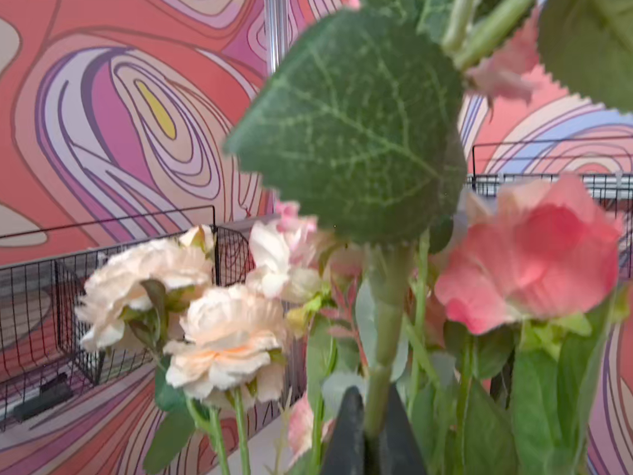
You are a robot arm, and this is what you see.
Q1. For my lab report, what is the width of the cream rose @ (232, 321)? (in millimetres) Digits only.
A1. 67

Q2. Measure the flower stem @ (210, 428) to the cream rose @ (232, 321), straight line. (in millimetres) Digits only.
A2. 59

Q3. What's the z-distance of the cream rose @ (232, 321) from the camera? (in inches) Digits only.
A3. 8.5

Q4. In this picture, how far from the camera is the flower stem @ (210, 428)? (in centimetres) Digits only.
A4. 21.5

